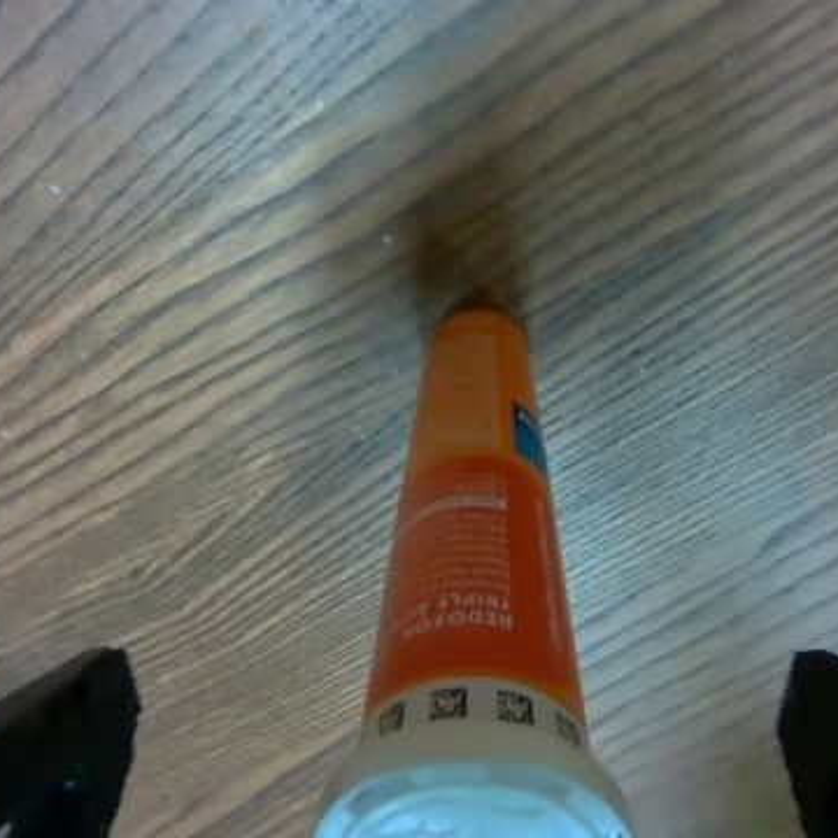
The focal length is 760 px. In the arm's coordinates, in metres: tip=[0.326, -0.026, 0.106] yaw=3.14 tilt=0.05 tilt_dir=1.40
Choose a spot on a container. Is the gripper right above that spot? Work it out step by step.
Container: at (471, 767)
Spot straight below the gripper: (453, 347)
Error right in the picture ≈ 0.003 m
Error up in the picture ≈ 0.012 m (as if seen from straight overhead; perspective puts the point's pixel below the landing spot)
Picture right, in the arm's axes = (cos(yaw), sin(yaw)) = (cos(3.14), sin(3.14)) = (-1.000, 0.002)
Picture up, in the arm's axes = (-sin(yaw), cos(yaw)) = (-0.002, -1.000)
Move = error right × picture right + error up × picture up = 0.003 × (-1.000, 0.002) + 0.012 × (-0.002, -1.000) = (-0.003, -0.012) m
Target = tip + move = (0.326, -0.026) + (-0.003, -0.012) = (0.323, -0.038) m
Distance to move = √((-0.003)² + (-0.012)²) = 0.012 m
Lined up (within 0.02 m)? 0.012 < 0.02, so yes
